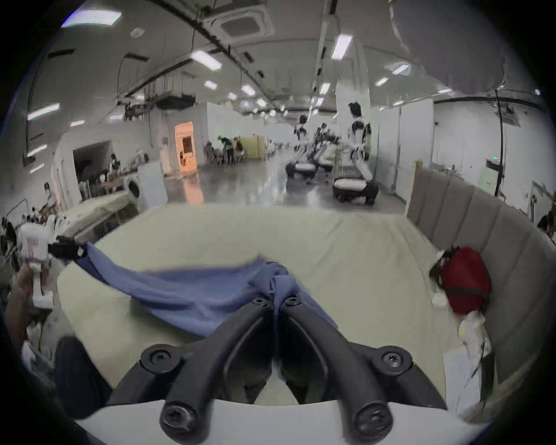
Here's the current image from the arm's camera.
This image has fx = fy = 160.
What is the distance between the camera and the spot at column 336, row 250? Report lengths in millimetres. 615mm
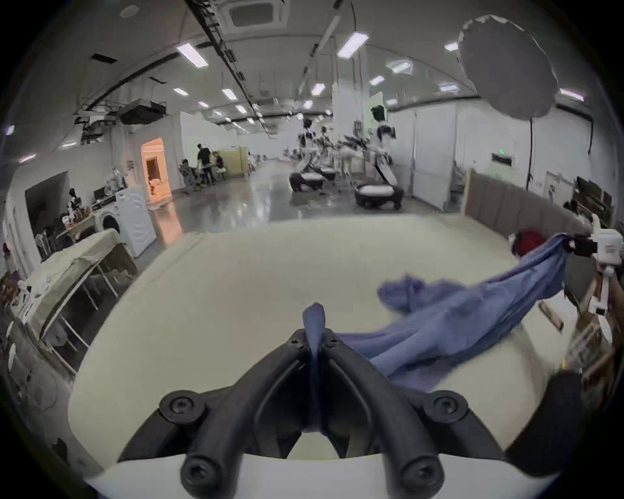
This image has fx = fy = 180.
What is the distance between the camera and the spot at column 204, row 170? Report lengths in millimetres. 5167mm
